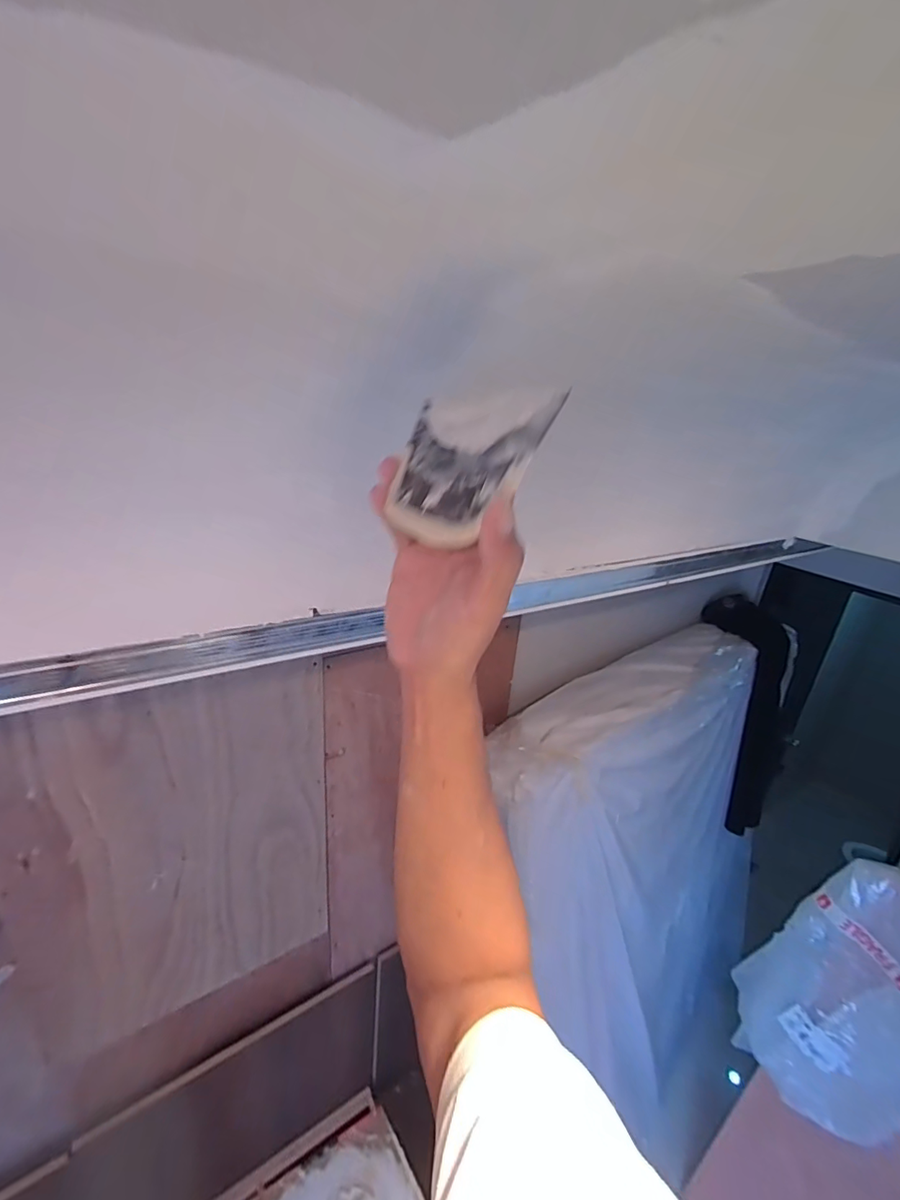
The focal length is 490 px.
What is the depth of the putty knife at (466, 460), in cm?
30.8
